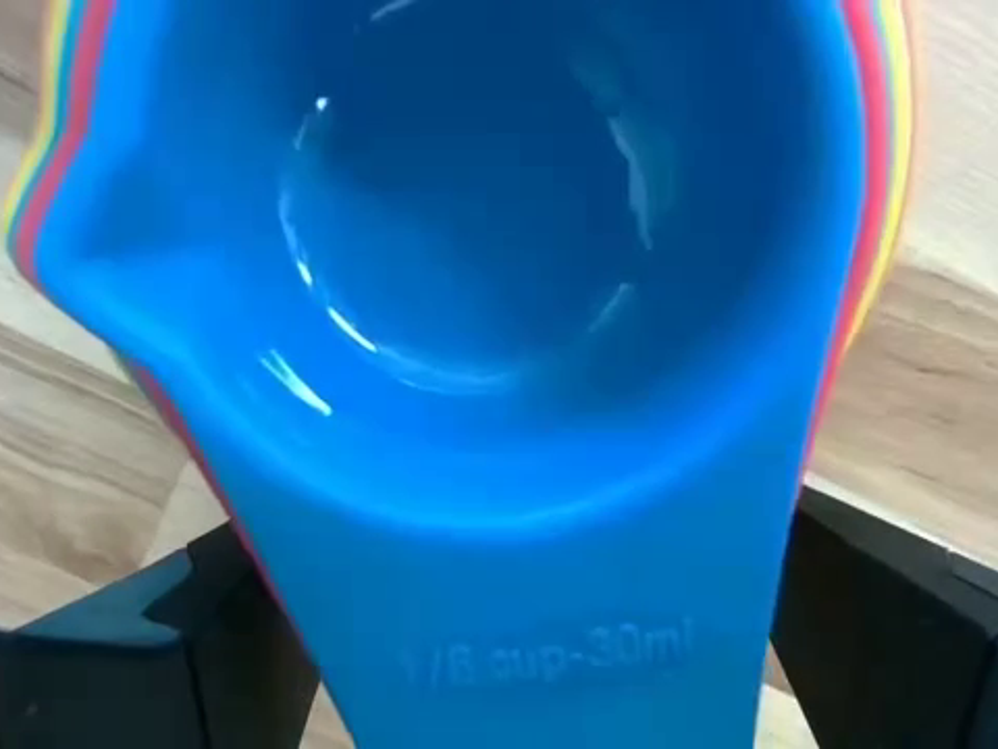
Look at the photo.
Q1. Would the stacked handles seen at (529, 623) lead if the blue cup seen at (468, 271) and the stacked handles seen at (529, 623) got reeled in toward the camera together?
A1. yes

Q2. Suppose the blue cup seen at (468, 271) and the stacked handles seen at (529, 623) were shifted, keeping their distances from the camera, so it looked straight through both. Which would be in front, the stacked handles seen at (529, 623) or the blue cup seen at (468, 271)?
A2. the stacked handles

